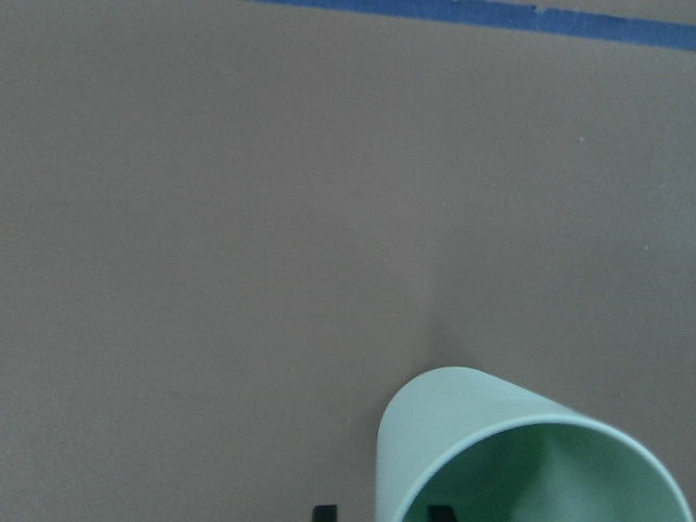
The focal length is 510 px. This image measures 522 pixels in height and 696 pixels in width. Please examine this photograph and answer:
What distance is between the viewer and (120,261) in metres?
0.188

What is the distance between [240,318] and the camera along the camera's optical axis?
0.191 meters

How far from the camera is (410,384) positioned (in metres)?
0.193

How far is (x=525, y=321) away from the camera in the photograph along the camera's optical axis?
7.76 inches

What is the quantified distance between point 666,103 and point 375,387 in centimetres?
15.8

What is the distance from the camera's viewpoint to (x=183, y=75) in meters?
0.186

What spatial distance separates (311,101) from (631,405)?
172 millimetres

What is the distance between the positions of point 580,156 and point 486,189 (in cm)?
3.9

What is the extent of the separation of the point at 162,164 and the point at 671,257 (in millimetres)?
199

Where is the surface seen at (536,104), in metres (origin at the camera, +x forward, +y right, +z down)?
(0.193, 0.072, -0.061)

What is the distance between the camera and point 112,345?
18.9cm

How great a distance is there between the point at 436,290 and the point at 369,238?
3.3 cm

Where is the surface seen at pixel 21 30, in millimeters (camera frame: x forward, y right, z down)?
(181, -118, -84)

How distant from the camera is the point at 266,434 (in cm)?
19.4

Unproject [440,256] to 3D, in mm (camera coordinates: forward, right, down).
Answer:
(194, 35, -3)

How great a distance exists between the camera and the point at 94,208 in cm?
18.6

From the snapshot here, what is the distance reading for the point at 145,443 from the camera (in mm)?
191

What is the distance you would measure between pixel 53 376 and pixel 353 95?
154mm
